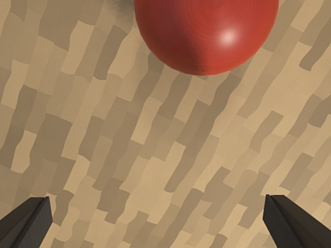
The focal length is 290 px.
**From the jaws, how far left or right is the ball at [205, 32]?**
Right by 1.6 centimetres

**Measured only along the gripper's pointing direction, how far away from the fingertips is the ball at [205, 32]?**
~0.6 centimetres

